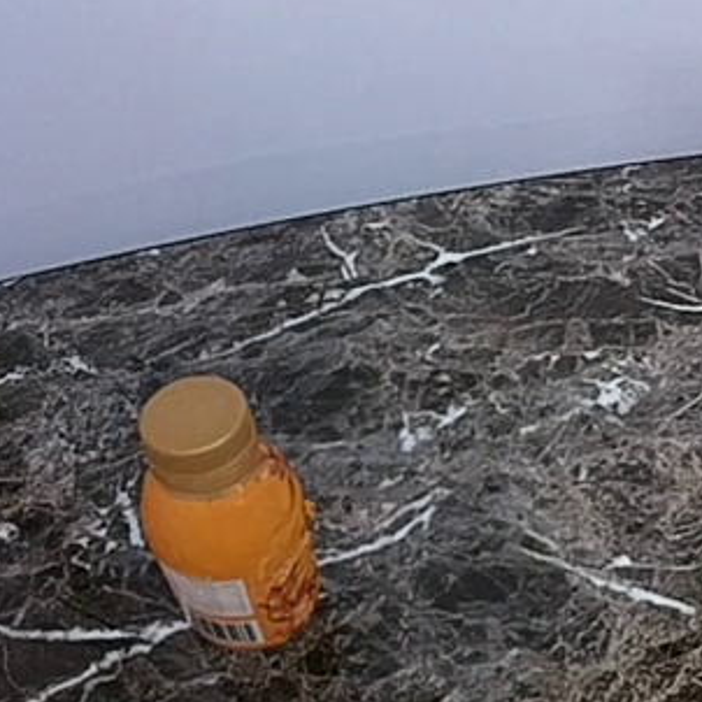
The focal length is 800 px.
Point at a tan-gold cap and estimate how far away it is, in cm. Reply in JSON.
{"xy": [201, 438], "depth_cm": 25.4}
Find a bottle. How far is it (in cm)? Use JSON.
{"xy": [226, 510], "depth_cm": 26.5}
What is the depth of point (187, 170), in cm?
56.4
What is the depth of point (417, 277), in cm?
52.4
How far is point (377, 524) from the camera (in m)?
0.371
